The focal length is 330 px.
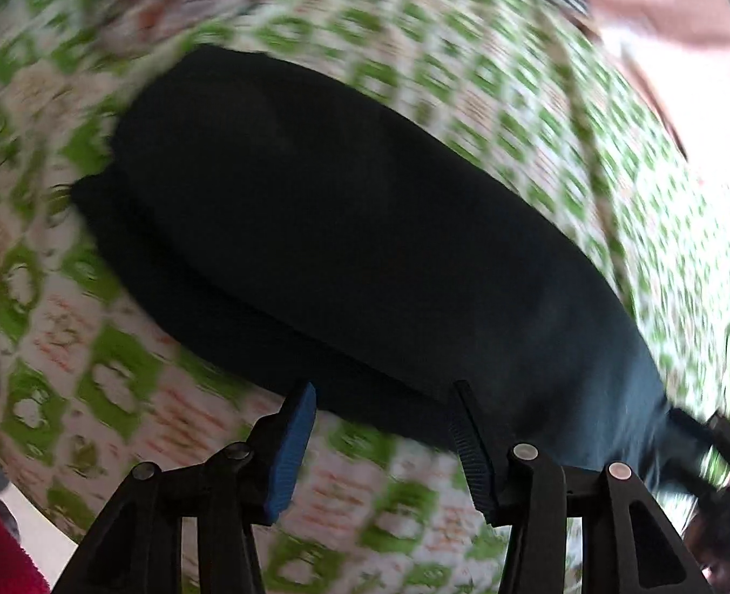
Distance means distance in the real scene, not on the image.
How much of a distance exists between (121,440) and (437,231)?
0.596 feet

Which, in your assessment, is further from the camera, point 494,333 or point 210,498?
point 494,333

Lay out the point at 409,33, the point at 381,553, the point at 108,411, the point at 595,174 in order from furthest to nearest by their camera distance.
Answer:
the point at 595,174, the point at 409,33, the point at 381,553, the point at 108,411

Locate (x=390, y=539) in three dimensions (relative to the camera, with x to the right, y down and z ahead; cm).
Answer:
(1.2, 13.1, 14.6)

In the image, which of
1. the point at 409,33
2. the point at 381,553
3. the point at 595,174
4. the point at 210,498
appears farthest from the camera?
the point at 595,174

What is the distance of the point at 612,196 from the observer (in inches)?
10.89

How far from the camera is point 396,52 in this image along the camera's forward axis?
0.674 feet

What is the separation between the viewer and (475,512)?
16.8cm

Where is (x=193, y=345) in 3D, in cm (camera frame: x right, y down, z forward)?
(-7.7, 2.1, 13.5)

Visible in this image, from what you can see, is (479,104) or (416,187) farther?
(479,104)

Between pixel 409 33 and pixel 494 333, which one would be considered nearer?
pixel 494 333

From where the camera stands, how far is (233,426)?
13.6 cm

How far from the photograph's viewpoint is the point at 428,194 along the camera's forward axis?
150mm

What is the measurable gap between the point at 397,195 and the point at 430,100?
12.1cm

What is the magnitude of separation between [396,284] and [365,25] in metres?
0.22

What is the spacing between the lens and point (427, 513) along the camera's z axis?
0.16m

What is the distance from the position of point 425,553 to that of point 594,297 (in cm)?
19.7

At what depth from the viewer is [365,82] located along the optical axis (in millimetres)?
196

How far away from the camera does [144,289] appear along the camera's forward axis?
0.13m

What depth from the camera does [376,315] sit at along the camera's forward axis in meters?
0.14

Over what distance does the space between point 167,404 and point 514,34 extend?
436mm

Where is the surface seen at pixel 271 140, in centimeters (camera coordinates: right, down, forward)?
(-4.1, -6.7, 12.7)

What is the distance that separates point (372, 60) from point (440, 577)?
0.36m
